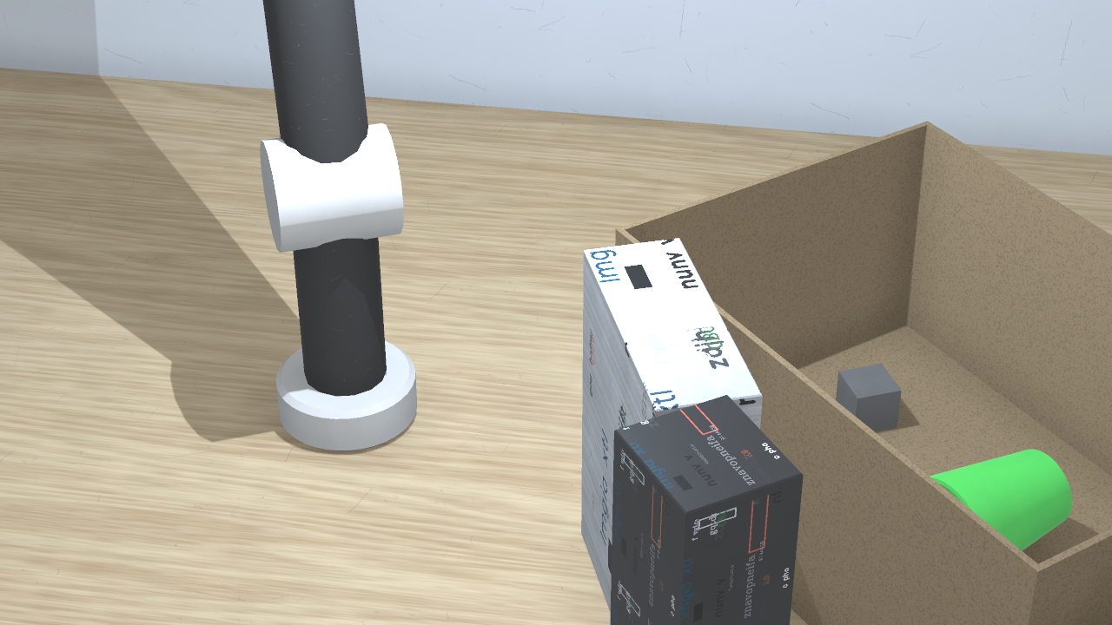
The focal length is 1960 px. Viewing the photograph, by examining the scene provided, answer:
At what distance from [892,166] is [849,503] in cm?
32.9

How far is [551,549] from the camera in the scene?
4.104 ft

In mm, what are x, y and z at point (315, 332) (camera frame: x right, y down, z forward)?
(-159, 13, 1300)

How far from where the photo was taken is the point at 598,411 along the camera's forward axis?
115.9 cm

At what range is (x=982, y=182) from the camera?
132.4cm

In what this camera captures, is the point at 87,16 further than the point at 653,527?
Yes

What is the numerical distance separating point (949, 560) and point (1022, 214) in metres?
0.34

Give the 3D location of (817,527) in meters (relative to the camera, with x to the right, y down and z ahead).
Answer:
(0.153, 0.126, 1.149)

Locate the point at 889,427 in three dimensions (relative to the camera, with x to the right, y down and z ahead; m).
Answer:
(0.228, 0.079, 1.346)

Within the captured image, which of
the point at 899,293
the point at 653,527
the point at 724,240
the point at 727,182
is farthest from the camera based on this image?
the point at 727,182

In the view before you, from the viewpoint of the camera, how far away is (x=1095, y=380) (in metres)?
1.29

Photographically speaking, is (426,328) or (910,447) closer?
(910,447)

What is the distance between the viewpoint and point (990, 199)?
1.32 meters

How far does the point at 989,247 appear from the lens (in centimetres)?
134.0

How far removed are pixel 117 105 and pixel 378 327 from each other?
1.746 ft

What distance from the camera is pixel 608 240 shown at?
1.55 metres

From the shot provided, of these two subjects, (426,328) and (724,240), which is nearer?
(724,240)

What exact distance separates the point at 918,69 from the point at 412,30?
433 millimetres

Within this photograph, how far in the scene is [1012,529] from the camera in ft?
3.89

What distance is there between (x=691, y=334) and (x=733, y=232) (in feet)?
0.81

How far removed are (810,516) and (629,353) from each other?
17.5cm

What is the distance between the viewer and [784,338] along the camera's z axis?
54.52 inches

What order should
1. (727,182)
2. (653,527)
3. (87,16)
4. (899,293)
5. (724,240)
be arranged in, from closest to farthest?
(653,527)
(724,240)
(899,293)
(727,182)
(87,16)
